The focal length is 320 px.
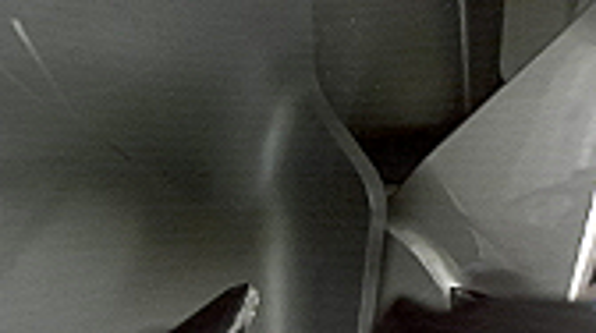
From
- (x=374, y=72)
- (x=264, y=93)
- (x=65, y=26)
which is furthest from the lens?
(x=374, y=72)

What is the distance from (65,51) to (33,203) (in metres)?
0.053

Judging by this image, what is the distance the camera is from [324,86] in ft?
0.662

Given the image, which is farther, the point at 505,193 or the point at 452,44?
the point at 452,44

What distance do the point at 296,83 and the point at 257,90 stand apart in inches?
0.79

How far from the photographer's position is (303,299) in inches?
6.73

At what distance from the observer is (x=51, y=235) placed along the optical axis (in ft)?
0.373

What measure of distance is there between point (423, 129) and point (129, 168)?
0.225m

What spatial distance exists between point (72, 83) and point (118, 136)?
23 millimetres

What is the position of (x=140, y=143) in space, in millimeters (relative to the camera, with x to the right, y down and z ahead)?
(-60, -12, 124)

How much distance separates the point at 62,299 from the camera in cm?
11.9

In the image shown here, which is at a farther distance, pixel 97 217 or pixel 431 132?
pixel 431 132

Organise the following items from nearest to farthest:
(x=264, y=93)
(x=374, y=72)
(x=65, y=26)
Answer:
(x=65, y=26) → (x=264, y=93) → (x=374, y=72)

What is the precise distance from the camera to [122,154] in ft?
0.399

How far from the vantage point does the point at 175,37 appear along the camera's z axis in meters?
0.124

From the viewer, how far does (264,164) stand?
0.153 metres

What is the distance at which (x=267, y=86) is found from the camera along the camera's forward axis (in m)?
0.148

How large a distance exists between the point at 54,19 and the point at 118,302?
0.352 ft

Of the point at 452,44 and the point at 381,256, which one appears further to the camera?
the point at 452,44

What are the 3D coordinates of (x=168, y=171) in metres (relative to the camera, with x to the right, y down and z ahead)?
(-0.052, -0.001, 0.132)

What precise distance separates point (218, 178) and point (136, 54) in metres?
0.058

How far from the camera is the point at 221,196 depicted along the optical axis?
146 mm

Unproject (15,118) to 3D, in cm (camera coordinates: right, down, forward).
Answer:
(-9.1, -1.8, 10.3)
